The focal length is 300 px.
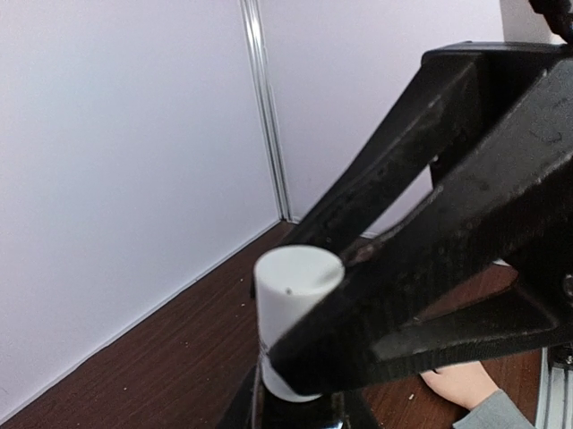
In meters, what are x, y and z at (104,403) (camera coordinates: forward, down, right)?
(0.374, 0.302, -0.319)

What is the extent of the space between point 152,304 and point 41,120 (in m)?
0.45

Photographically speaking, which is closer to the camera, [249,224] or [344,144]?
[344,144]

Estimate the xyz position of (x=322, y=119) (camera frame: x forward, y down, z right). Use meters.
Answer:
(0.728, -0.264, 0.071)

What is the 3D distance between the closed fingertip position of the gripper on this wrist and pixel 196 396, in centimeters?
39.6

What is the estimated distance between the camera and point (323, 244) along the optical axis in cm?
6.3

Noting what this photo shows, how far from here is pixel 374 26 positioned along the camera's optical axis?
540mm

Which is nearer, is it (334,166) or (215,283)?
(215,283)

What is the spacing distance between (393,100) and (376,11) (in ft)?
0.68

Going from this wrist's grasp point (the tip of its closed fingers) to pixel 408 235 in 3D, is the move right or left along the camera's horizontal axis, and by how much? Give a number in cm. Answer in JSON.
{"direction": "right", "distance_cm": 1.7}

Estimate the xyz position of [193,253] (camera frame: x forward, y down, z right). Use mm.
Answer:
(702, 72, -244)

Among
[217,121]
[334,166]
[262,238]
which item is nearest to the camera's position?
[217,121]

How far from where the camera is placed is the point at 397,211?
69.5cm

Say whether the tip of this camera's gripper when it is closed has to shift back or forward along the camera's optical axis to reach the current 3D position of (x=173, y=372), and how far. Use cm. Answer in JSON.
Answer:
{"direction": "forward", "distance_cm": 34.4}

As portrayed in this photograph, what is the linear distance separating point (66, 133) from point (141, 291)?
1.201ft

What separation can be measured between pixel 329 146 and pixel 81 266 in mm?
636

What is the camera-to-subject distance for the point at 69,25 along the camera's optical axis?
36.5cm

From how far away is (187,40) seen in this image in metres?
0.58

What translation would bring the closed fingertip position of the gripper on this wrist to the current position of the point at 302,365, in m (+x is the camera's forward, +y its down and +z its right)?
(-0.042, -0.027, 0.000)

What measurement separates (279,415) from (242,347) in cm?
45.1

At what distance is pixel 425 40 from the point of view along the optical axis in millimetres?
495

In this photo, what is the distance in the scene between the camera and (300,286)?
51 millimetres

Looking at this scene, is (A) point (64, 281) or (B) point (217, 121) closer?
(A) point (64, 281)

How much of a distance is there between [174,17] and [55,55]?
0.930ft

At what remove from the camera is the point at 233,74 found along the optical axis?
2.317 feet

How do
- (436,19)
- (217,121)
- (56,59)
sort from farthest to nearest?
1. (217,121)
2. (436,19)
3. (56,59)

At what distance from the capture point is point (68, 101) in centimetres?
40.9
